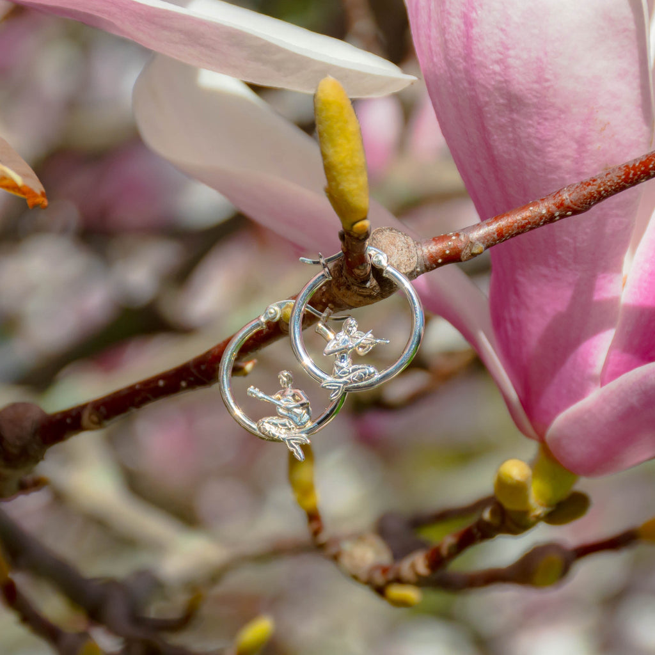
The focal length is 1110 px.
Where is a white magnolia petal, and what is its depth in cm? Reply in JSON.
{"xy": [281, 181], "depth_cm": 16.8}
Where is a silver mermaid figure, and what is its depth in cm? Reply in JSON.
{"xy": [345, 354], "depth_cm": 16.2}
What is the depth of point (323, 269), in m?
0.155
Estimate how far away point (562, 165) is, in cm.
15.3
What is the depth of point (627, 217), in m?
0.155
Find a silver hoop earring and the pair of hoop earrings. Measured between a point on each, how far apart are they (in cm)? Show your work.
Silver hoop earring: pixel (282, 400), depth ≈ 16.6 cm
Pair of hoop earrings: pixel (336, 347), depth ≈ 16.1 cm
Difference in the image plane ≈ 1.1 cm
Depth difference = 16.6 - 16.1 = 0.5 cm
Straight-line distance = sqrt(difference in the image plane^2 + depth difference^2) = sqrt(1.1^2 + 0.5^2) = 1.2 cm
